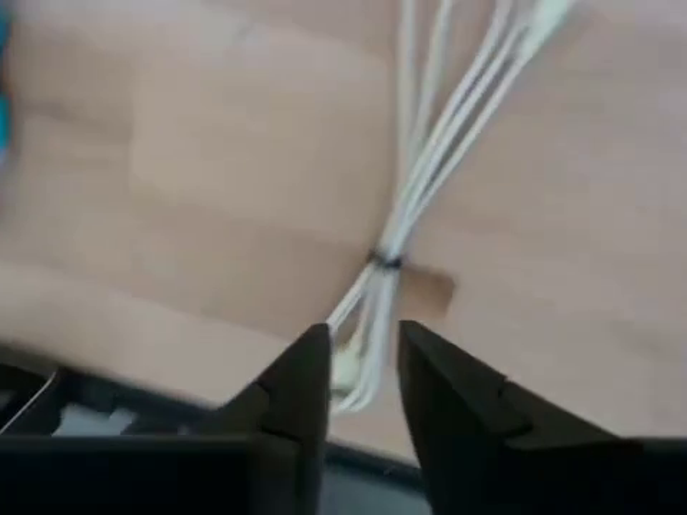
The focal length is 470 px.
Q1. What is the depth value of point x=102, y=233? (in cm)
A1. 18.3 cm

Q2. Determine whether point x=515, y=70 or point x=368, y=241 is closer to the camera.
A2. point x=515, y=70

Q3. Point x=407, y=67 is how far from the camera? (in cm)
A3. 15.4 cm

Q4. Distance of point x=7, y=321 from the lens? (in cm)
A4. 20.2 cm

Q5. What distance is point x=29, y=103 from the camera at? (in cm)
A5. 16.4 cm

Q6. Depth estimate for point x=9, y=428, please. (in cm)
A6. 16.8 cm

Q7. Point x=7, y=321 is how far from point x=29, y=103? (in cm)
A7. 10.1 cm

